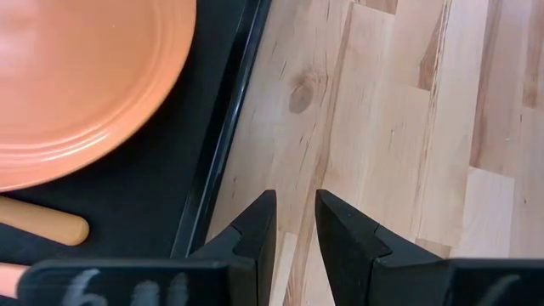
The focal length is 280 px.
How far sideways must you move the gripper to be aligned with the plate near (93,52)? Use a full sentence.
With respect to the gripper tips, the lateral displacement of the plate is 14.9 cm left.
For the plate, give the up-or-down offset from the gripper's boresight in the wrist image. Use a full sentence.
In the tool frame, the up-or-down offset from the tool line to the plate is 5.9 cm up.
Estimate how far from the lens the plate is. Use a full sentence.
In this image, the depth of the plate is roughly 20.9 cm.
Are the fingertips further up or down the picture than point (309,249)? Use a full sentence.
The fingertips are further up in the picture.
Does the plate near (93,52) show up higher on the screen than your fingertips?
Yes.
